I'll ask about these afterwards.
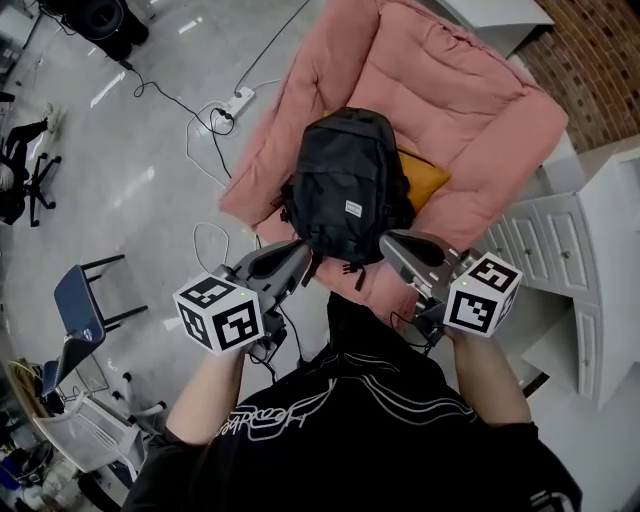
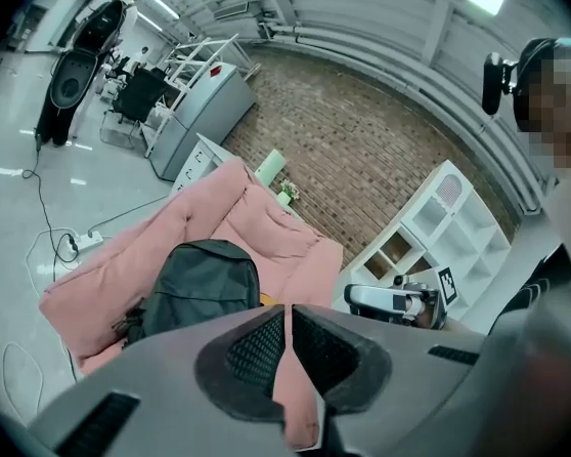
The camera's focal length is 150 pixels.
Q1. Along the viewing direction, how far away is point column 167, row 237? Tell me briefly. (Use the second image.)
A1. About 0.36 m from the camera.

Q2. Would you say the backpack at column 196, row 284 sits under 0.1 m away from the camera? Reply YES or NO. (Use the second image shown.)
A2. NO

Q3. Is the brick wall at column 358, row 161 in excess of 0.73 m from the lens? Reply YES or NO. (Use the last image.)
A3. YES

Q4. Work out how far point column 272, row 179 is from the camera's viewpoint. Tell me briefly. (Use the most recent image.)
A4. It's roughly 1.51 m from the lens.

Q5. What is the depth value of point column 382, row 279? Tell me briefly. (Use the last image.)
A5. Point column 382, row 279 sits about 1.12 m away.

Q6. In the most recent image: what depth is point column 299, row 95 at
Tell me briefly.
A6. It's about 1.49 m away.

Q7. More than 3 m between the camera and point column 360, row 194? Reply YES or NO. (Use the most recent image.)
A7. NO

